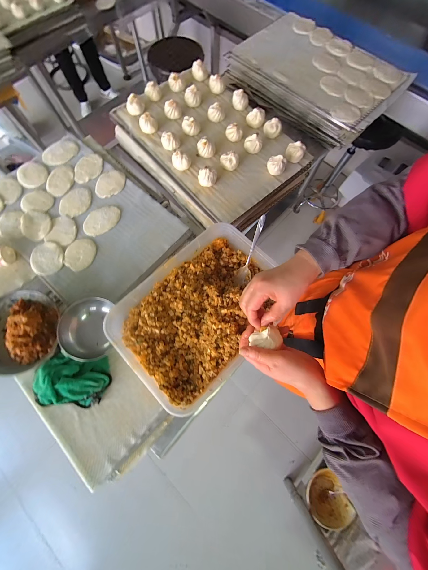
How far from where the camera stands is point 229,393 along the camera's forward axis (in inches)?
51.34

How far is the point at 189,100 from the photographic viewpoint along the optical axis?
0.717 metres

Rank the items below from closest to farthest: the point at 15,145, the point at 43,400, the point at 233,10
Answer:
1. the point at 43,400
2. the point at 233,10
3. the point at 15,145

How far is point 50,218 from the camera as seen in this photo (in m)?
0.633

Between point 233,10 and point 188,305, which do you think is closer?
point 188,305

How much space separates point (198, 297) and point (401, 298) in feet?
1.184

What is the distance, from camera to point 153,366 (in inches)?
17.04

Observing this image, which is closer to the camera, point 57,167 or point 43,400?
point 43,400

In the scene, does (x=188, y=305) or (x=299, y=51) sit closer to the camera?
(x=188, y=305)

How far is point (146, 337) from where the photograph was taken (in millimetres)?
450

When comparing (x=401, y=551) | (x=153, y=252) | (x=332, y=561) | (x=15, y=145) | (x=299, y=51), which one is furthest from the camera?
(x=15, y=145)

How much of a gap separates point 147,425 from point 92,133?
2.224 m

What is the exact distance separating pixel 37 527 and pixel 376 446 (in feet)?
5.799

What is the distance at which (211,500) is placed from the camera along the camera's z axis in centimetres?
114.6

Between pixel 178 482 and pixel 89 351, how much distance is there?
112.5 cm

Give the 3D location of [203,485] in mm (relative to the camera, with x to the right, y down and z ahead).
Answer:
(-59, 1132, 1169)

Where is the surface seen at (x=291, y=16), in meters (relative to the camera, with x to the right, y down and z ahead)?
(0.339, -1.174, 0.904)

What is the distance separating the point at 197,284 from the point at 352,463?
0.393 m

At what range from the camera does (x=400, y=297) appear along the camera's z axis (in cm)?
21.0

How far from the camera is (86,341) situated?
1.649 feet

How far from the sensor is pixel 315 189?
1.524m

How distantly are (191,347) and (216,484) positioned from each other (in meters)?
1.222

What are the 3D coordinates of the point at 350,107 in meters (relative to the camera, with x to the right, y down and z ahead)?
(0.484, -0.630, 0.733)
